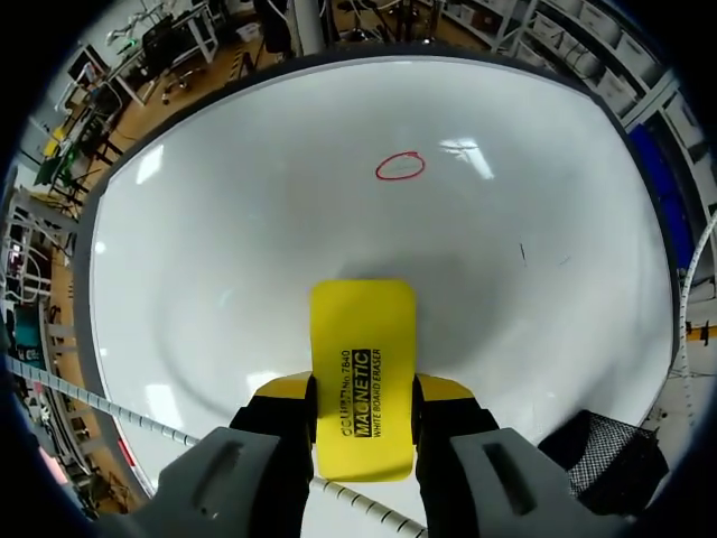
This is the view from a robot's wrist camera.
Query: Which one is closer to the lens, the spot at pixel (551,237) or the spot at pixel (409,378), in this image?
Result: spot at pixel (409,378)
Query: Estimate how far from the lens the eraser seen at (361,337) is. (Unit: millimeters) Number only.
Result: 96
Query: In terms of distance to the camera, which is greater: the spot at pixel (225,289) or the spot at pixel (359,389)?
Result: spot at pixel (225,289)
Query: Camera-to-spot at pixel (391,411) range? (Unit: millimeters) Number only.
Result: 89
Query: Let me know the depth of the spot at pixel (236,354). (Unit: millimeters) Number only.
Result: 132
